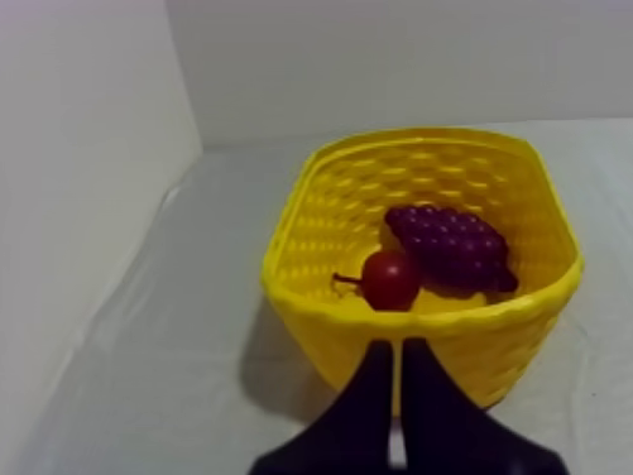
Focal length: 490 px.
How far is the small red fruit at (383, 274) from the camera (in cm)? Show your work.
Actual size ≈ 4.5 cm
Edges: (365, 299), (400, 253)
Apparent size = √((400 − 365)² + (299 − 253)²) = 58 px
Depth = focal length × actual size ÷ apparent size = 490 × 4.5 ÷ 58 = 38.0 cm
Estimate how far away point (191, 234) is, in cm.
53.2
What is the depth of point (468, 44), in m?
0.596
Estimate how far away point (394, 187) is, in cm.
43.3
